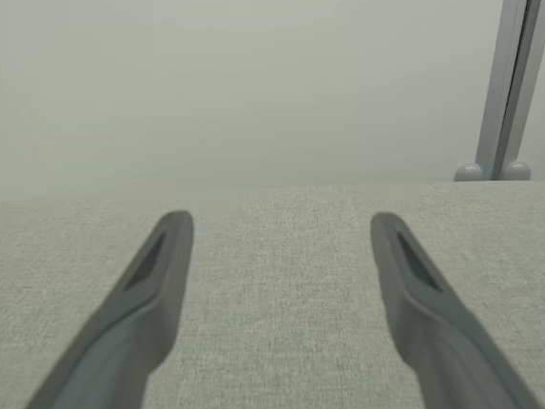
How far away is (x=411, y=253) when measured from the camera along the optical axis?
0.092 meters

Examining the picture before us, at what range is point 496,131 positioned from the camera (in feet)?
2.165

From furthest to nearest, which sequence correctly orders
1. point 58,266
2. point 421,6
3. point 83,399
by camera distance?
point 421,6 > point 58,266 > point 83,399

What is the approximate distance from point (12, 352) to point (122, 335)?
0.210 metres

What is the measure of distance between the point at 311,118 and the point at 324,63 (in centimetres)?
8.0

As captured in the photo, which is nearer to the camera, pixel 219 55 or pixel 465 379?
pixel 465 379

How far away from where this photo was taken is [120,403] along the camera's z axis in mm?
70

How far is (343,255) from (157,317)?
224mm

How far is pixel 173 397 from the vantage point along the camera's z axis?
21.1 cm

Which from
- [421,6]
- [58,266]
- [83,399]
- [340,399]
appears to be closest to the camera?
[83,399]

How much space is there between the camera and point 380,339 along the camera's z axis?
0.752 ft

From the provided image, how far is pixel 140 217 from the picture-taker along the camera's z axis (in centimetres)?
36.1

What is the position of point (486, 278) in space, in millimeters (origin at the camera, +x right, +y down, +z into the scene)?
(122, 42, 261)

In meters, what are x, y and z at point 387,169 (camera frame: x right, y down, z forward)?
(0.173, -0.053, 0.690)

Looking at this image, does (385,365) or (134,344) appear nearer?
(134,344)

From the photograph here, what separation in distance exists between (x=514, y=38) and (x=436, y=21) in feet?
0.357

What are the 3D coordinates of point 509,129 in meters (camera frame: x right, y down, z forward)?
(0.347, -0.110, 0.660)

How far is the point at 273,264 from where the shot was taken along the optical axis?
29.0 cm

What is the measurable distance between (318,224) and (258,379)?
0.449ft

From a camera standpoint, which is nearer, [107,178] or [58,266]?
[58,266]

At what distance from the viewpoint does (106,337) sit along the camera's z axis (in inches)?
2.86

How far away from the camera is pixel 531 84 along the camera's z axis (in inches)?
24.43

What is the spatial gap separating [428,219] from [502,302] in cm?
9.3
